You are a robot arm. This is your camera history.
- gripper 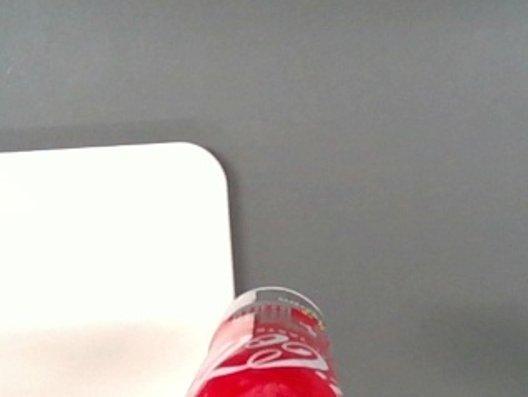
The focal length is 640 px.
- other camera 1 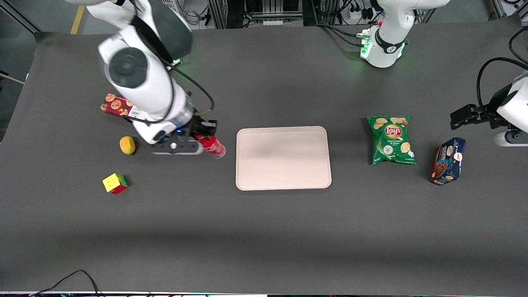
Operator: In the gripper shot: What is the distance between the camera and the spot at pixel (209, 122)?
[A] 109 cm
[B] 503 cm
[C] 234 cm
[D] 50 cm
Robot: D
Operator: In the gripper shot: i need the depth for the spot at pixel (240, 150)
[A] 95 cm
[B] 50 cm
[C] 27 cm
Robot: B
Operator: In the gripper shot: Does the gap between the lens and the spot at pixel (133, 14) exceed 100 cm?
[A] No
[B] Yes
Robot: A
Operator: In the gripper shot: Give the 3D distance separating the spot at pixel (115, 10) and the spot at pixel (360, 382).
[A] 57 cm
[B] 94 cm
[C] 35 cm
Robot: C
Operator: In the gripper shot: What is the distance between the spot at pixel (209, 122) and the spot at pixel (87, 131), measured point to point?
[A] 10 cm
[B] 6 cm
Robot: A
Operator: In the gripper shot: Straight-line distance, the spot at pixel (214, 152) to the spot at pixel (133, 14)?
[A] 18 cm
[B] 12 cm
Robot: B
